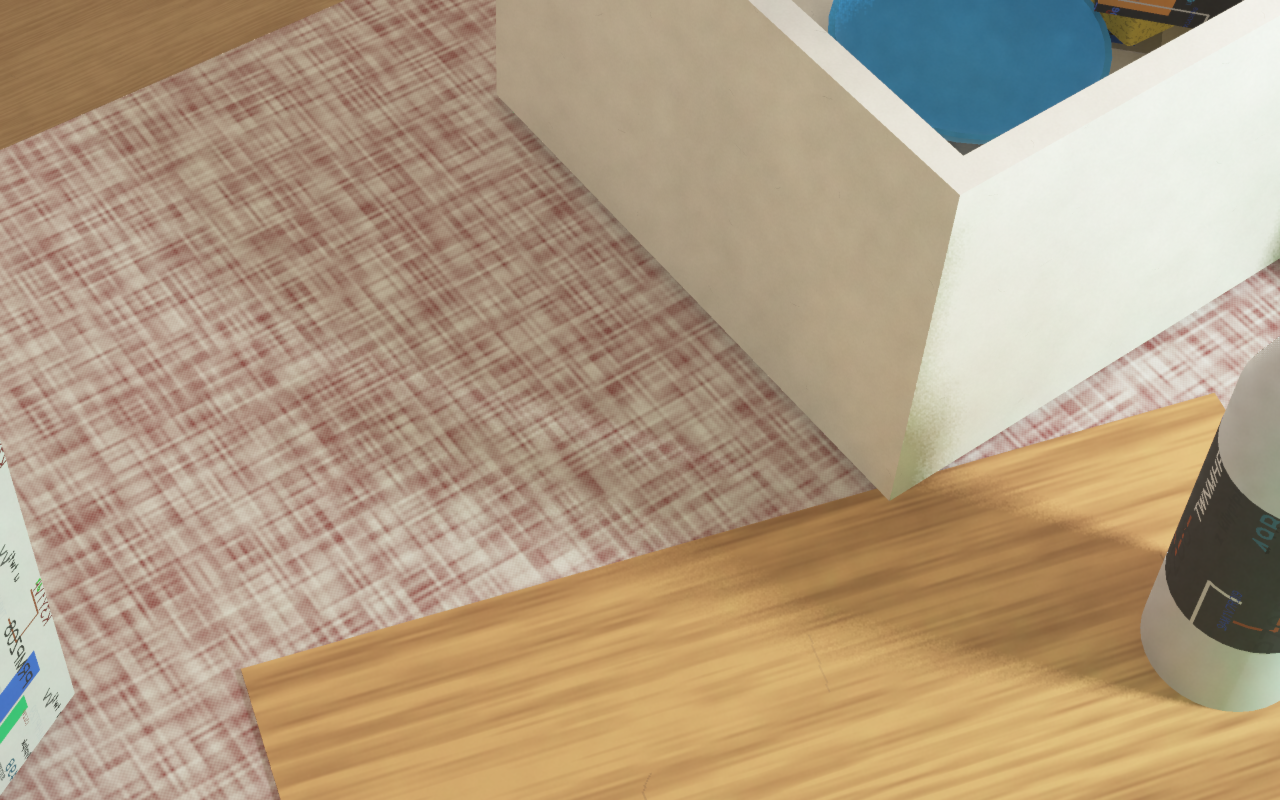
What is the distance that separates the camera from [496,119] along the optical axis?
97.9 cm

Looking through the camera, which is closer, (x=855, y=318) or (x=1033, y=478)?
(x=855, y=318)

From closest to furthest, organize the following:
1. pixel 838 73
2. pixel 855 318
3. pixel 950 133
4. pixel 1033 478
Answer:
pixel 838 73 < pixel 855 318 < pixel 1033 478 < pixel 950 133

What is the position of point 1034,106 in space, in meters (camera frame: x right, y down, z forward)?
(0.169, -0.126, 0.985)

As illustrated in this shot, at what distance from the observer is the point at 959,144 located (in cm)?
97.6

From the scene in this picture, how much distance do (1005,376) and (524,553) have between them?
19.0 centimetres

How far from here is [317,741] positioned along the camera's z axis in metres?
0.791

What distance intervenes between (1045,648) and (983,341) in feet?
0.373

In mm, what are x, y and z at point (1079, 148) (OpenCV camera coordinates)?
(146, -83, 761)

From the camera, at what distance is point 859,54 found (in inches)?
39.03

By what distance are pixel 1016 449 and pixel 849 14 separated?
8.85 inches

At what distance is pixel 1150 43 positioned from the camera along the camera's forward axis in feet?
3.341

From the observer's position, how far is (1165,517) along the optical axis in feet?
2.841

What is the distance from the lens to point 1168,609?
80.2cm

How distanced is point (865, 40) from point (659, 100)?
16.6cm

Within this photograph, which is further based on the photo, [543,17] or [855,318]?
[543,17]

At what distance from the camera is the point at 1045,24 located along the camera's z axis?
100.9cm
